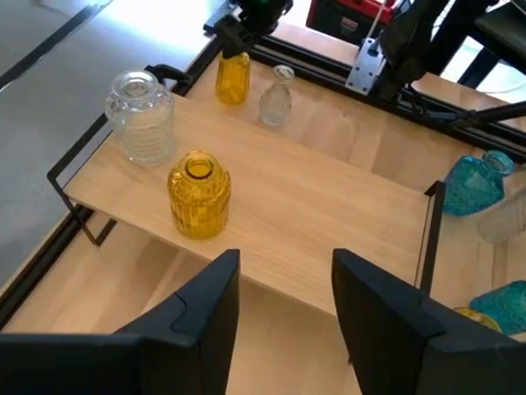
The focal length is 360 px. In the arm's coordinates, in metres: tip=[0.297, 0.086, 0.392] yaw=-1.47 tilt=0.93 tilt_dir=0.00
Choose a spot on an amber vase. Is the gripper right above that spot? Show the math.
Amber vase: at (198, 177)
Spot straight below the gripper: (221, 390)
Gap right in the picture ≈ -0.039 m
Gap up in the picture ≈ 0.151 m
Picture right, in the arm's axes = (cos(yaw), sin(yaw)) = (cos(-1.47), sin(-1.47)) = (0.101, -0.995)
Picture up, in the arm's axes = (-sin(yaw), cos(yaw)) = (0.995, 0.101)
Move = gap right × picture right + gap up × picture up = -0.039 × (0.101, -0.995) + 0.151 × (0.995, 0.101) = (0.146, 0.054) m
New position = tip + move = (0.297, 0.086) + (0.146, 0.054) = (0.443, 0.140) m
Distance to move = √(0.146² + 0.054²) = 0.156 m
Lined up (within 0.02 m)? 0.156 ≥ 0.02, so no
